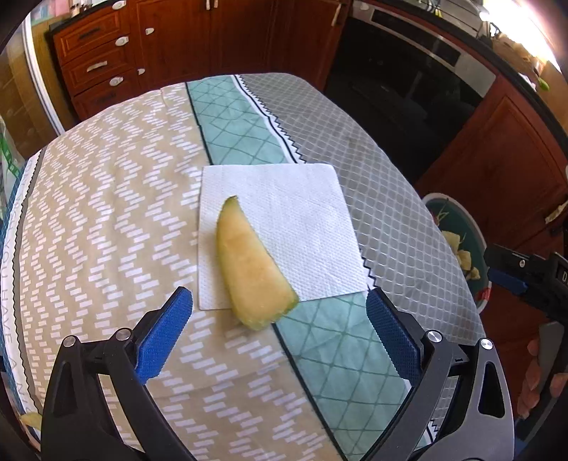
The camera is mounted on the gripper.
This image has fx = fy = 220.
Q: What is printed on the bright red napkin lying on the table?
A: The napkin is not red; it is plain white.
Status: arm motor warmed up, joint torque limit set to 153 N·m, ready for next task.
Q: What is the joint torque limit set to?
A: 153 N·m
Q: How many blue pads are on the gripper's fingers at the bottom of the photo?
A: There are two blue pads, one on each finger.
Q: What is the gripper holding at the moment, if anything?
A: Nothing
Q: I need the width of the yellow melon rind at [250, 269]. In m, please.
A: 0.038 metres.
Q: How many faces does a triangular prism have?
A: Five
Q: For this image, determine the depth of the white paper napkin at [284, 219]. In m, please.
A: 0.185 metres.
